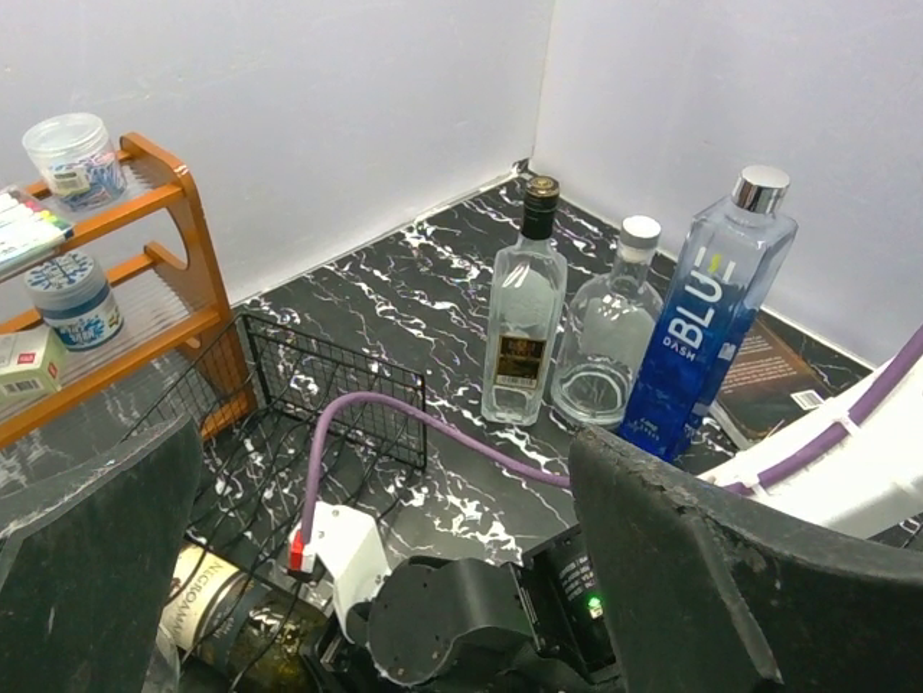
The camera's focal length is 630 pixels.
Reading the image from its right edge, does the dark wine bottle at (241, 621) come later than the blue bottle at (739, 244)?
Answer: yes
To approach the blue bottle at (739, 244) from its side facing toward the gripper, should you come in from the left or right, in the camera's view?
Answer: left
